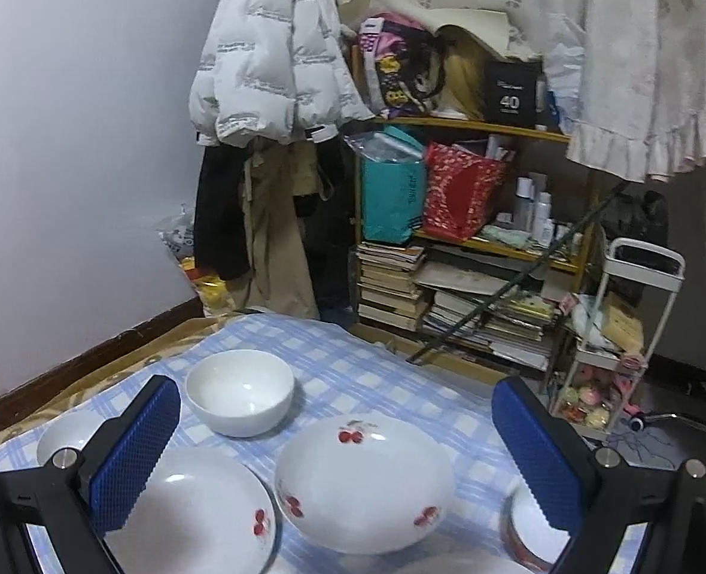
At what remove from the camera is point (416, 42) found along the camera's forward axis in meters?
0.808

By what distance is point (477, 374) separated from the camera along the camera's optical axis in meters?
1.089

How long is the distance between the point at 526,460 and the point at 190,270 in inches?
48.71

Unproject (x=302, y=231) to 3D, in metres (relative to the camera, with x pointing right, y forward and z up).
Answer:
(-0.167, 1.203, 0.184)

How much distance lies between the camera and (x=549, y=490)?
2.75 inches

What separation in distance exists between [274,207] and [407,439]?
2.941 ft

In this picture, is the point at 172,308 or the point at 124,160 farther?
the point at 172,308

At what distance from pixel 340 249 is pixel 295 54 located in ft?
2.169

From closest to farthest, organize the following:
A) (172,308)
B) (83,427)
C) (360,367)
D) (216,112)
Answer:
(83,427) < (360,367) < (216,112) < (172,308)

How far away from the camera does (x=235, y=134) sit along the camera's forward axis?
0.752m

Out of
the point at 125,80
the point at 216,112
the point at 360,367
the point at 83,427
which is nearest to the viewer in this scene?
the point at 83,427

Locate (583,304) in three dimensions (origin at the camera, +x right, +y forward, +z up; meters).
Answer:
(0.573, 0.787, -0.048)

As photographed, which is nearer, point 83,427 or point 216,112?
point 83,427

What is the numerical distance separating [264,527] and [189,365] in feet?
0.993

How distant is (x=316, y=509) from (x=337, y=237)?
3.295 feet

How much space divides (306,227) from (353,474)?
95.1 cm

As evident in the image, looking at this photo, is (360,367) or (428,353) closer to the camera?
(360,367)

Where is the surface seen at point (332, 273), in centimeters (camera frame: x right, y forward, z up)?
(-7.1, 127.3, 4.7)

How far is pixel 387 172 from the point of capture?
0.940m

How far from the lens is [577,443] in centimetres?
7.0

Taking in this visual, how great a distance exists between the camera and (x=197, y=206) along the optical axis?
1.085 m

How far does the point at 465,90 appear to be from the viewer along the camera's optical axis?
848 millimetres

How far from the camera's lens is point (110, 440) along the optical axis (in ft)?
0.223
